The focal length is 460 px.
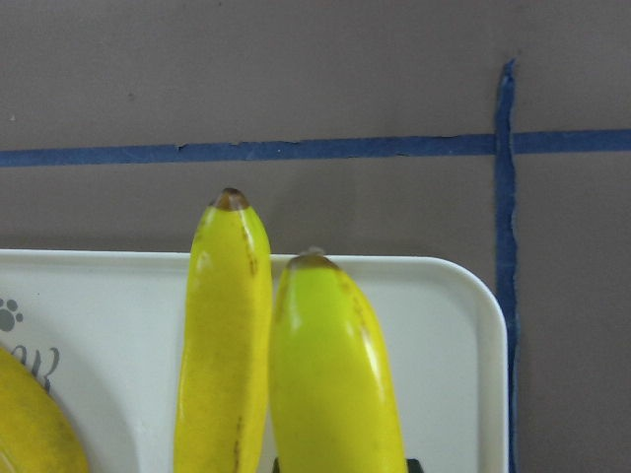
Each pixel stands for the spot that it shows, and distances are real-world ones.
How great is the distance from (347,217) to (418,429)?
10.5cm

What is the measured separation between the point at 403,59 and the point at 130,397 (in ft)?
0.74

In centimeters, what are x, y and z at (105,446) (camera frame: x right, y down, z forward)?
(-11.4, 11.3, 24.8)

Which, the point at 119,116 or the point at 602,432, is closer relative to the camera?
the point at 602,432

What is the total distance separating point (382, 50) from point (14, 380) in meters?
0.26

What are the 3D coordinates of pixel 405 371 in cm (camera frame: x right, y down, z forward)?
(4.2, 6.2, 21.5)

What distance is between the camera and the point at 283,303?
0.464 ft

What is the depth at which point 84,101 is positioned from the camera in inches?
10.35

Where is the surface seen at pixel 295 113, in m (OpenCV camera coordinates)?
(-0.011, -0.065, 0.236)

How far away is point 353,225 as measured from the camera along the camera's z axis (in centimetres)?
22.7

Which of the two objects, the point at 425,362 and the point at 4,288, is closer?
the point at 425,362

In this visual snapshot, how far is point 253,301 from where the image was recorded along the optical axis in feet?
0.65

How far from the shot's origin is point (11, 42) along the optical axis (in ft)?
0.91

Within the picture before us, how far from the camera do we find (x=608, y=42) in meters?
0.21

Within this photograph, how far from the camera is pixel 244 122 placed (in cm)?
24.2

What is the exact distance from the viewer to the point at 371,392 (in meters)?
0.13

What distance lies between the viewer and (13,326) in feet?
0.86

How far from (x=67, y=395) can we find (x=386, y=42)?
0.26m

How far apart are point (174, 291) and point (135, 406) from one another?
66 millimetres

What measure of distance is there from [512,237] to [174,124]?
0.18 metres
